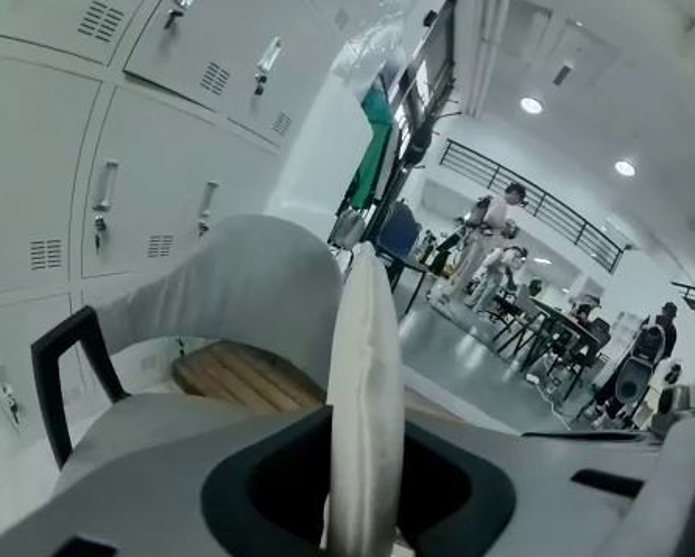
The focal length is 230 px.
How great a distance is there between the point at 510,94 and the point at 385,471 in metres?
6.656

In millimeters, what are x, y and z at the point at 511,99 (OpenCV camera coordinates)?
(3616, -4048, 3922)

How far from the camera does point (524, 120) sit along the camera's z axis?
4.098m

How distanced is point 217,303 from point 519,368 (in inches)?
111.23

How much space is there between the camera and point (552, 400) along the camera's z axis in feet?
5.441

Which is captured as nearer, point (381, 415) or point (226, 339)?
point (381, 415)

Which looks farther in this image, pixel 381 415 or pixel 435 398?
pixel 435 398

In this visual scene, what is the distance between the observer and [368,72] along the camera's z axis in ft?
3.315

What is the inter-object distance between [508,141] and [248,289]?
21.610 ft

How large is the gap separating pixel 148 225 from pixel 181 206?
10.1cm

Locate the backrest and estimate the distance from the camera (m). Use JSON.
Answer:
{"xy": [245, 287], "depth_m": 0.454}

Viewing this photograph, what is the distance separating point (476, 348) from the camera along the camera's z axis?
82.68 inches

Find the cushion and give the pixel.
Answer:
[363, 365]

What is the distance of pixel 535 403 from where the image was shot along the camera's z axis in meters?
1.502

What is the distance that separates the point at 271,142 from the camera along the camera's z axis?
2.339 feet

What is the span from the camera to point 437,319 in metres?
2.407

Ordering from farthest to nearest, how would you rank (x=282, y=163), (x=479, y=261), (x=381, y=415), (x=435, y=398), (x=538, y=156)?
(x=538, y=156) > (x=479, y=261) > (x=435, y=398) > (x=282, y=163) > (x=381, y=415)

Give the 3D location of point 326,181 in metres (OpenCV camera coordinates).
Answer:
(-0.096, -0.441, 1.034)

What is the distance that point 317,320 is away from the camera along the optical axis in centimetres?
47.0
